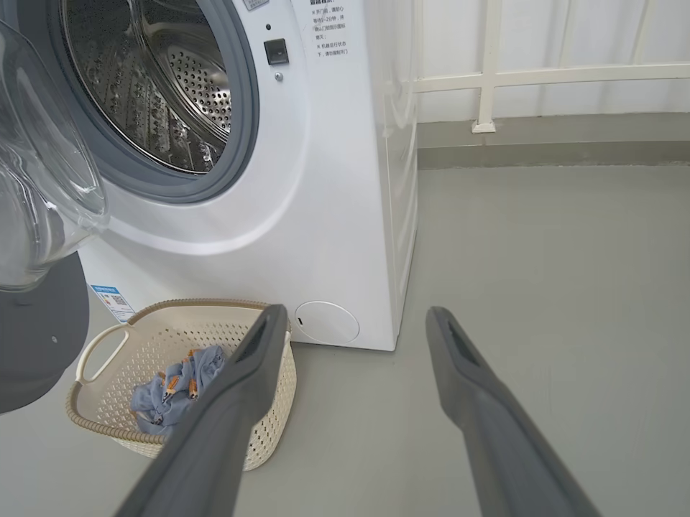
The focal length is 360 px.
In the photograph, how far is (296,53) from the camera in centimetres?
32.8

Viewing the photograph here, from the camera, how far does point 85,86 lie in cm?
46.2

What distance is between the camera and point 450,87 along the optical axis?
1004mm

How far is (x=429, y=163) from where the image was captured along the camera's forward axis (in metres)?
1.07

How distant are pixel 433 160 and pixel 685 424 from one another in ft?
2.70

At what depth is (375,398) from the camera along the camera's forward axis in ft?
1.75

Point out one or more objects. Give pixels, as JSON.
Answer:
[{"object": "perforated steel drum", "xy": [172, 92]}]

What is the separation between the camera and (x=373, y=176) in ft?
1.23

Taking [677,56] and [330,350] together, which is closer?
[330,350]

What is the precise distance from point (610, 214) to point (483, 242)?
1.028ft

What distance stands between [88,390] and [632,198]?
1159mm

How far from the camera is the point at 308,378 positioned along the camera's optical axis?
1.886 ft

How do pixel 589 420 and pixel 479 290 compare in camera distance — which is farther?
pixel 479 290

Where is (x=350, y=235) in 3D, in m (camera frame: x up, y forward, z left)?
(0.027, 0.434, -0.006)

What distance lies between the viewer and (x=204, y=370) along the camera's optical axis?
54.2 centimetres

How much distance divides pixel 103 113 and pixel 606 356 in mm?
810

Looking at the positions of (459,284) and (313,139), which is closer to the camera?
(313,139)

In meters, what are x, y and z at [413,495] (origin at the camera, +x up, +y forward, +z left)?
(-0.285, 0.423, -0.082)
